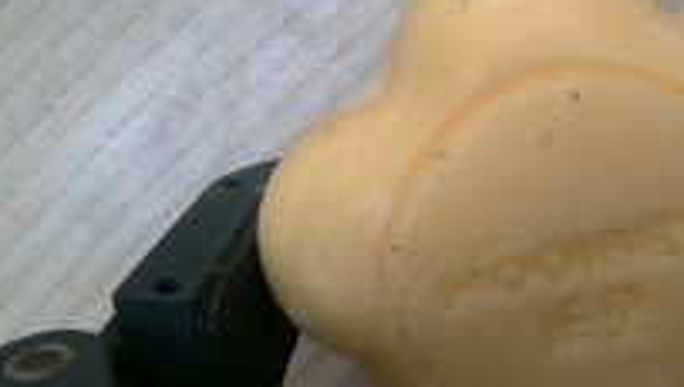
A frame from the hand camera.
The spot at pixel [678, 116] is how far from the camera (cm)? Roughly 5.8 centimetres from the viewpoint.
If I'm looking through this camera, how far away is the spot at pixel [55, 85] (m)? It's 0.124 metres away.
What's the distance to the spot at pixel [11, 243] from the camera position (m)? The camera is 0.129 metres from the spot at pixel [11, 243].
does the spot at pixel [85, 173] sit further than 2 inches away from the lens Yep.
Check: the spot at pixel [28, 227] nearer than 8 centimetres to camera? Nope.
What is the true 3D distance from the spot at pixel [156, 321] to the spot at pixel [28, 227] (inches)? I get 2.6 inches.
